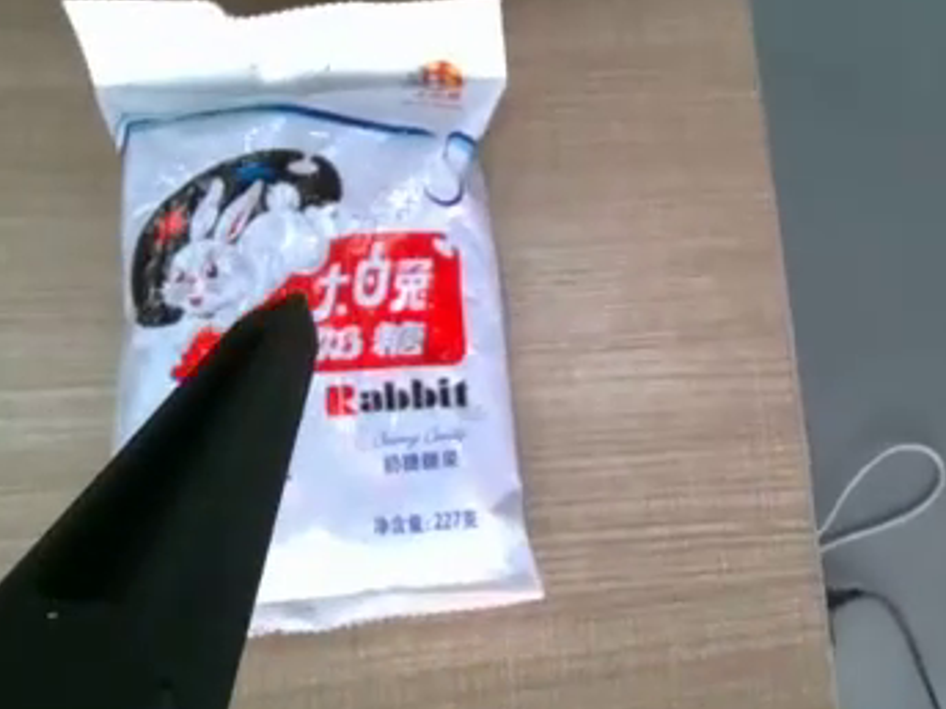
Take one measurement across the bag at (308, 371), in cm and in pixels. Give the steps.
True span ~ 19.7 cm
Endpoints: (284, 11), (326, 628)
Span in pixels = sqrt((326 - 284)**2 + (628 - 11)**2) = 618 px
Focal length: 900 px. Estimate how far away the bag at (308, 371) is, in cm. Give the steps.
Depth = focal length * true span / span in pixels = 900 * 19.7 / 618 = 28.7 cm
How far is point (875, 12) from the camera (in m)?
1.117
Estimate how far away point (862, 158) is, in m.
1.088
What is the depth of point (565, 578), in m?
0.298
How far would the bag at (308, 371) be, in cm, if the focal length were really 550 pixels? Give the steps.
Depth = focal length * true span / span in pixels = 550 * 19.7 / 618 = 17.5 cm
